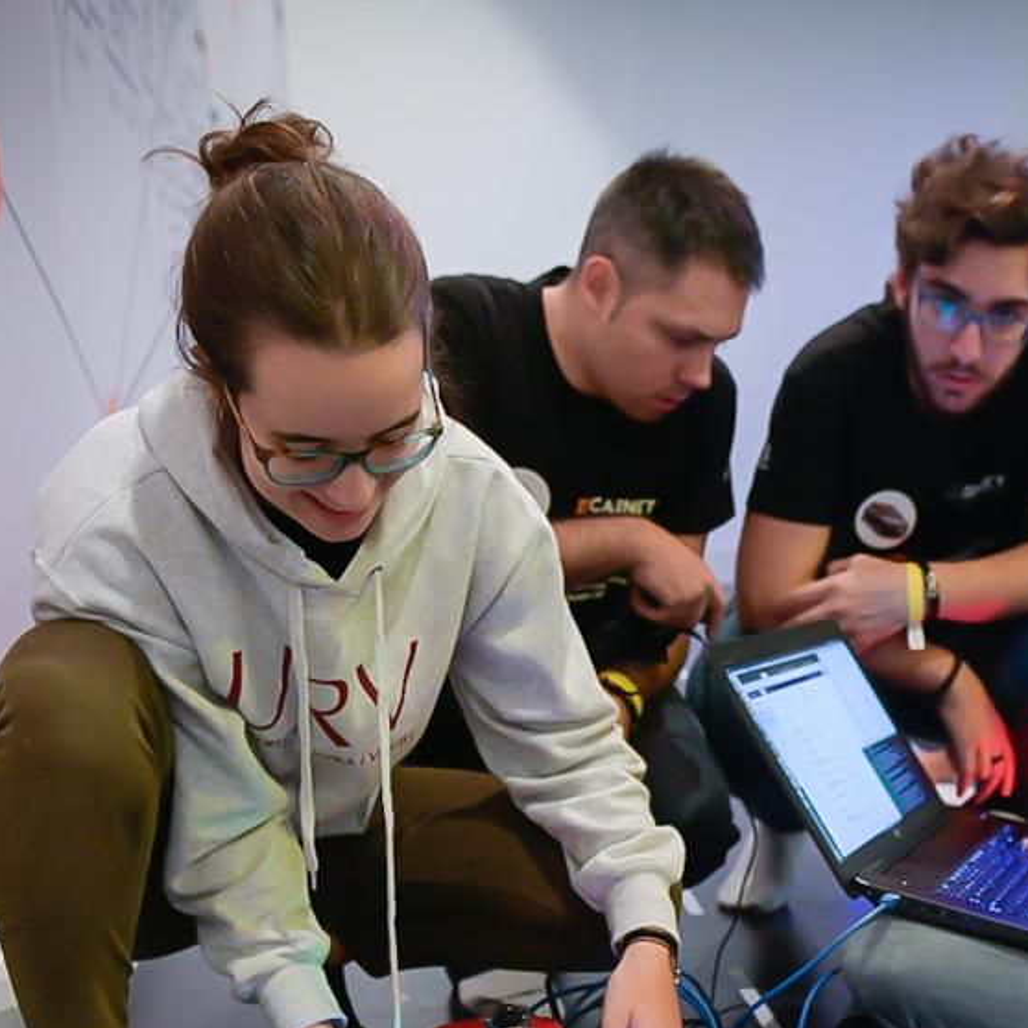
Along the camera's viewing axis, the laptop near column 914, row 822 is 1.7 m out.
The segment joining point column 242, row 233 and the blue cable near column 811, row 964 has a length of 1.0 m.
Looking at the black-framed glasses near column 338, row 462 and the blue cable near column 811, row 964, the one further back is the blue cable.
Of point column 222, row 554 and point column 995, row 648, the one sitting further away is point column 995, row 648.
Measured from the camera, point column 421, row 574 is 1.4 m away.
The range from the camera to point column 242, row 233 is 1.2 m.
